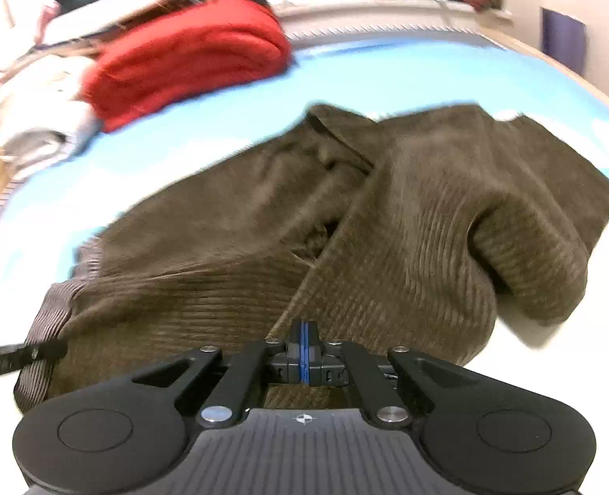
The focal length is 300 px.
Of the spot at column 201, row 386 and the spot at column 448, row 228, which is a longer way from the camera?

The spot at column 448, row 228

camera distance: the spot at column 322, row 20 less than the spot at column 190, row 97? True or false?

False

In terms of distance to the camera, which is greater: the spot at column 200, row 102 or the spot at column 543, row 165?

The spot at column 200, row 102

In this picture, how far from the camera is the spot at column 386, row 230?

0.255 metres

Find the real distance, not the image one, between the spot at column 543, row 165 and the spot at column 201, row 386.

0.466 metres

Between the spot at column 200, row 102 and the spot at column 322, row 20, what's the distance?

0.677 metres

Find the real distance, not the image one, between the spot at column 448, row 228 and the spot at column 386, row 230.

0.066 metres

